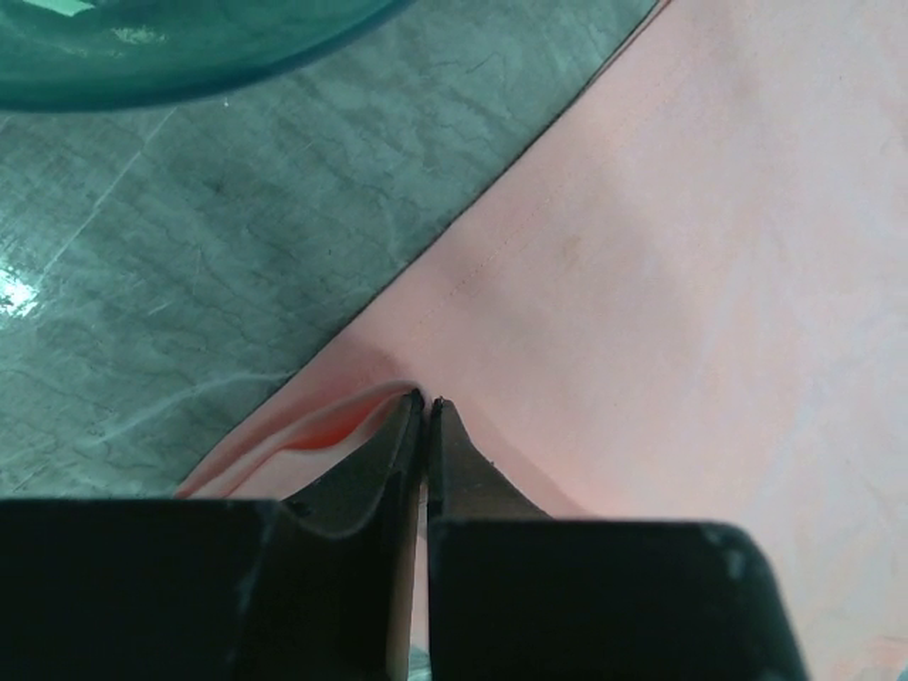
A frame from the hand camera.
Operator: how much left or right till im lined up with the pink cloth at (660, 322)
Robot: Close to 3.7 inches to the right.
Operator: How far is it, along the gripper's heading, from the fingertips to the pink cloth at (660, 322)?
Robot: 3.0 inches forward.
